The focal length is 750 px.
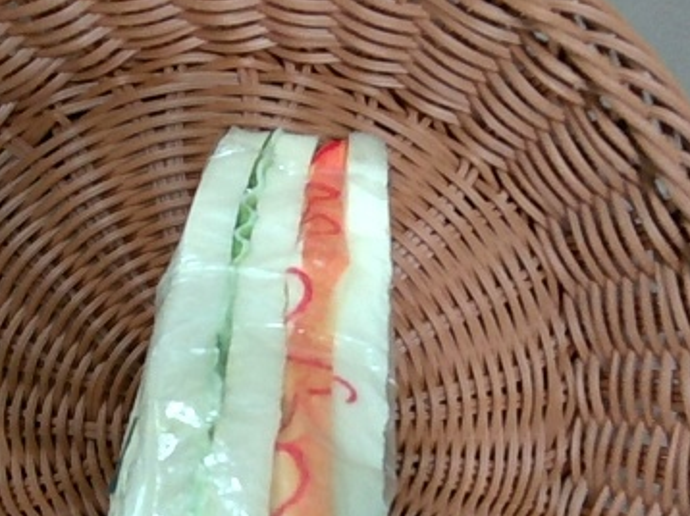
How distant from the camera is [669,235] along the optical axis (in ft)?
0.66

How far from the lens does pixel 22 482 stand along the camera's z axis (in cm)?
22.2

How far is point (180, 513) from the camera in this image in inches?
4.91

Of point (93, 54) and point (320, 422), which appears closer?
point (320, 422)

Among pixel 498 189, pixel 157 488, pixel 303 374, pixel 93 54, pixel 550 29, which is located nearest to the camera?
pixel 157 488

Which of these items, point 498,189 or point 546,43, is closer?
point 546,43

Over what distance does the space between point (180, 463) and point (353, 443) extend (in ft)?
0.11

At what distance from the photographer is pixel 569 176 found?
211mm

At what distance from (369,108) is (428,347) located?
0.07 m

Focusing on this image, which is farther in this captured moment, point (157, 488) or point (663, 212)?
point (663, 212)

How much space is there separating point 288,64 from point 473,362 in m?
0.11

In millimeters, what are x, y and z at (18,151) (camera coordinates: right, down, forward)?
(-97, -32, 217)

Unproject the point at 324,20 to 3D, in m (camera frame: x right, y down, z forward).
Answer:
(-0.006, -0.063, 0.204)

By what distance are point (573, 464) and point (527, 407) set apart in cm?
2.4

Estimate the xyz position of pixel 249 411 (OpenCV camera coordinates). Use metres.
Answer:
(-0.019, 0.030, 0.143)

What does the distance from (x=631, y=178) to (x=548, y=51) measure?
0.04 meters

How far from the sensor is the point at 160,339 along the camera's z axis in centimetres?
15.5

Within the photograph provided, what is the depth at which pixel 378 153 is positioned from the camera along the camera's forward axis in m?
0.21

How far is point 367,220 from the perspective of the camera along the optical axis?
0.619 feet

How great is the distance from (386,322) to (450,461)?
0.09m

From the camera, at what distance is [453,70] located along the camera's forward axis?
208mm

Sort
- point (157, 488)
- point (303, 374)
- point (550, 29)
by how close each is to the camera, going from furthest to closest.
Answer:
point (550, 29), point (303, 374), point (157, 488)

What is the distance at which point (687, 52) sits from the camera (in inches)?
9.58
